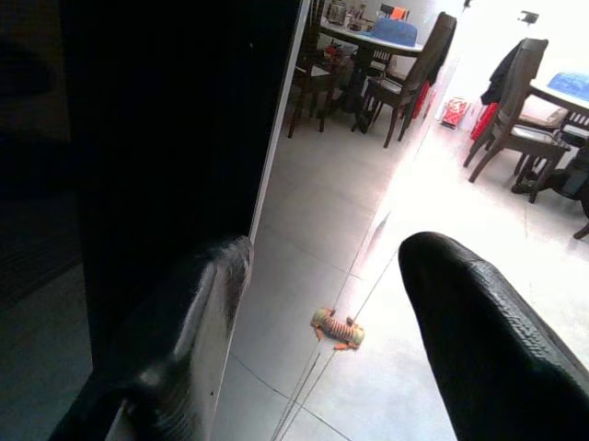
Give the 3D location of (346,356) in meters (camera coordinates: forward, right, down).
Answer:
(1.065, 0.150, 0.405)

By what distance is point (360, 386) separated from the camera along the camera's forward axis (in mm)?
998

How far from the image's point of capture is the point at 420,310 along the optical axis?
0.10 meters

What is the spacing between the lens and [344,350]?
1.08 m

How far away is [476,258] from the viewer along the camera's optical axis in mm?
81

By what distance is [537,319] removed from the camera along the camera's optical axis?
0.06 meters

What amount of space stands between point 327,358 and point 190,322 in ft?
3.48

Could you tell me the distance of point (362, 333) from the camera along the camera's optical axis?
1.15 m

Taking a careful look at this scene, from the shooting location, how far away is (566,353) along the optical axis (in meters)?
0.06

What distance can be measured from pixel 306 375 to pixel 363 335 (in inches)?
9.72

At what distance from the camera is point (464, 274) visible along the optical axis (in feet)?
0.25

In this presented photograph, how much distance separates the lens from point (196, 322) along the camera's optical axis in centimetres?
6.1

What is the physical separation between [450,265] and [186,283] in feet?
0.18

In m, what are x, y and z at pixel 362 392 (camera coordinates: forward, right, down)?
(0.984, 0.181, 0.470)

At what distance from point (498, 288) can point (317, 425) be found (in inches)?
37.53

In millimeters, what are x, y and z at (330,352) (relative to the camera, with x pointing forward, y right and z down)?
(1066, 105, 392)

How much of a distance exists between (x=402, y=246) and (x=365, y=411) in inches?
38.75
